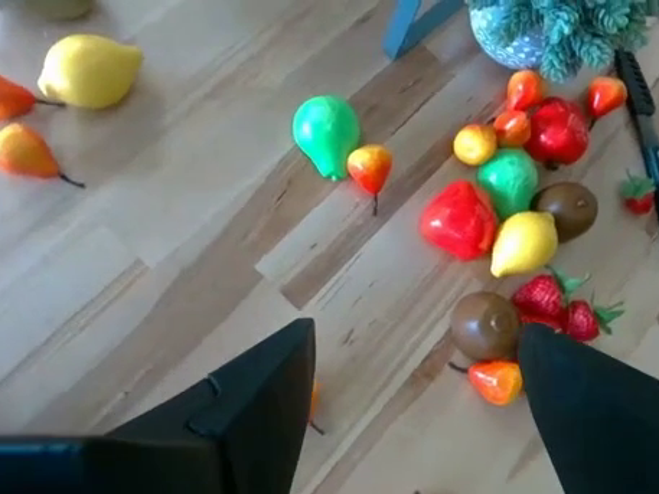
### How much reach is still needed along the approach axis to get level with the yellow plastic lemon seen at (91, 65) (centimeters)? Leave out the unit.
21.3

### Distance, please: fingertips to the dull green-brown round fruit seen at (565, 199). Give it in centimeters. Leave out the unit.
29.8

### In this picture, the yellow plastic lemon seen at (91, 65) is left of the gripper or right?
left

